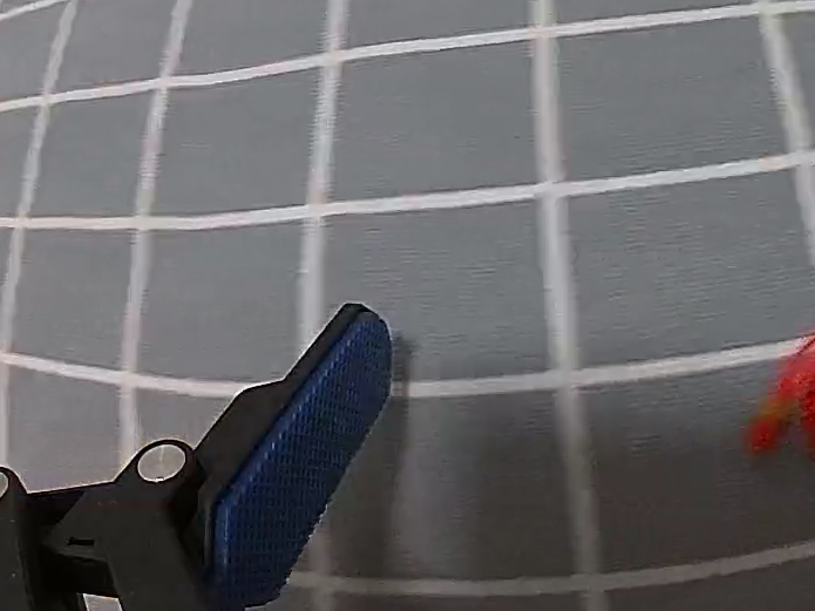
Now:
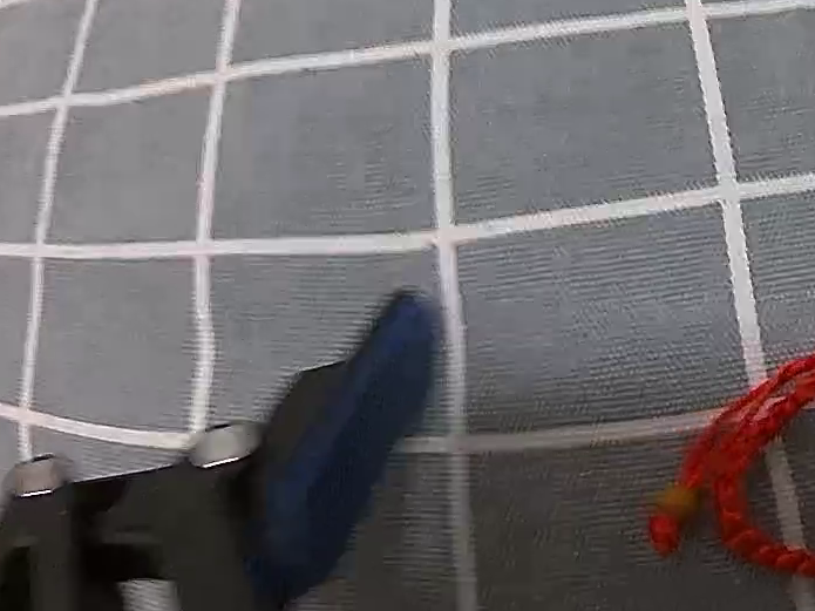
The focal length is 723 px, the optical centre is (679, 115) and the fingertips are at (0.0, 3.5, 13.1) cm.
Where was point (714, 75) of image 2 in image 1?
[783, 62]
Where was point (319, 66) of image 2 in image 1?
[428, 49]
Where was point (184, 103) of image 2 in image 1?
[290, 84]
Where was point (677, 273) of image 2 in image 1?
[760, 225]
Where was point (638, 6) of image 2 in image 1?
[714, 2]
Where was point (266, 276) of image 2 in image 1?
[382, 234]
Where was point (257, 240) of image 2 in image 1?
[370, 201]
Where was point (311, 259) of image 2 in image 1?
[425, 217]
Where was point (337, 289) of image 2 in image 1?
[449, 241]
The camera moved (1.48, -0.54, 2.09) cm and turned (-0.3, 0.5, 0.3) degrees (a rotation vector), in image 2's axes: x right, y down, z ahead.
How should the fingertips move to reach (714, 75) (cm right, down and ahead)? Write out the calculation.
Same point in image 1: (783, 62)
Lens distortion: small
Corrected for the turn = (783, 62) rotated by (0.3, -0.5, -0.3) degrees = (776, 58)
Shift in x = 776 - 714 = 62 px
Pixels from centre = 776 - 679 = 97 px
Depth = (focal length * move right - pixels from centre * move ahead) / shift = (723 * 1.48 - 97 * 2.09) / 62 = (1070.04 - 202.73) / 62 = 867.31 / 62 = 14.0 cm
Right of the camera = (x - centre x) * depth / focal length = (714 - 679) * 14.0 / 723 = 0.7 cm
Down from the camera = (y - centre y) * depth / focal length = (75 - 115) * 14.0 / 723 = -0.8 cm
From the fingertips = (right, down, depth) - fingertips = (0.7, -0.8, 14.0) - (0.0, 3.5, 13.1) = (0.7, -4.3, 0.9) cm
Would closing now pinch that exact spot? no
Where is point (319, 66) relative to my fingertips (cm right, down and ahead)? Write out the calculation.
Same point in image 1: (428, 49)
Lens distortion: too large to triangulate
Depth by eye ≈ 13.2 cm
Right of the camera ≈ -7.2 cm
Down from the camera ≈ -1.0 cm
From the fingertips = (right, down, depth) - fingertips = (-7.2, -1.0, 13.2) - (0.0, 3.5, 13.1) = (-7.2, -4.5, 0.1) cm
Would closing now pinch that exact spot? no
